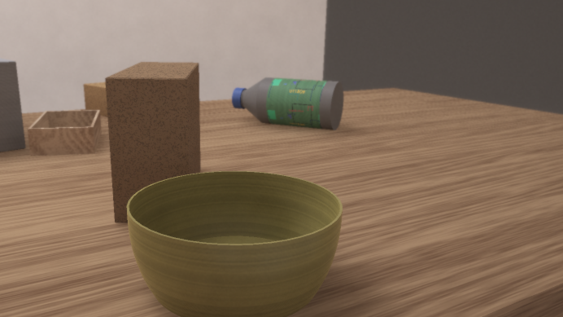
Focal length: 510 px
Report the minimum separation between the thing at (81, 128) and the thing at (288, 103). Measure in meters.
~0.19 m
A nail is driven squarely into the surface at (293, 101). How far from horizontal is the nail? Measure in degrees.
~12 deg
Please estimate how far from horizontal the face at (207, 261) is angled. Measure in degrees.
~87 deg
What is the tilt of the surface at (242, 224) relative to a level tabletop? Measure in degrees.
~70 deg
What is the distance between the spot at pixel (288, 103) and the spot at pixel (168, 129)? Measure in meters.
~0.35 m
